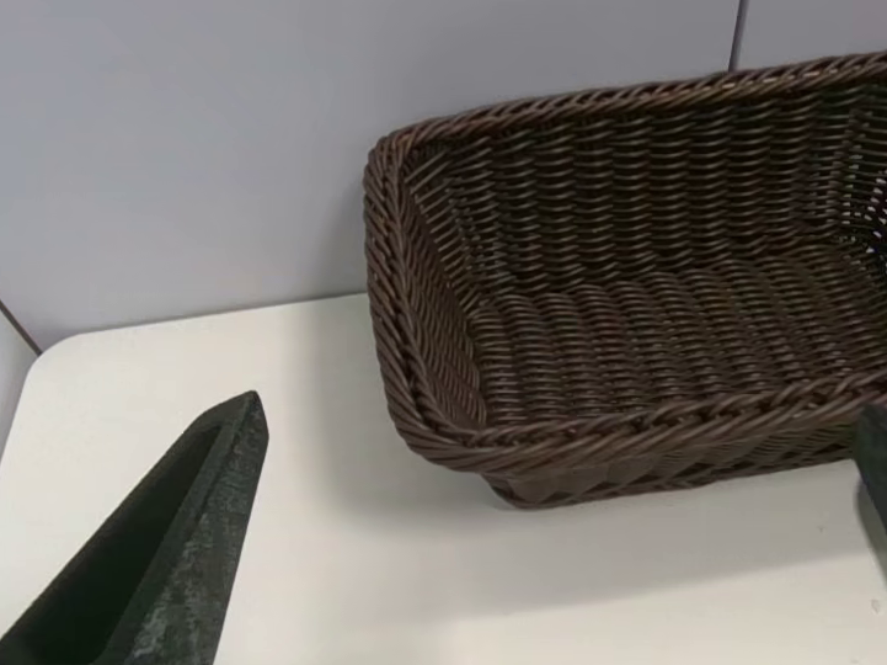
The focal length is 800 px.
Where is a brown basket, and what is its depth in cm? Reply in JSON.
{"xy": [757, 257], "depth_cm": 44.0}
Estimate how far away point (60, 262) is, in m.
0.429
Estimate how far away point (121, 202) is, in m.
0.404
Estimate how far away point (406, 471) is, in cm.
39.1
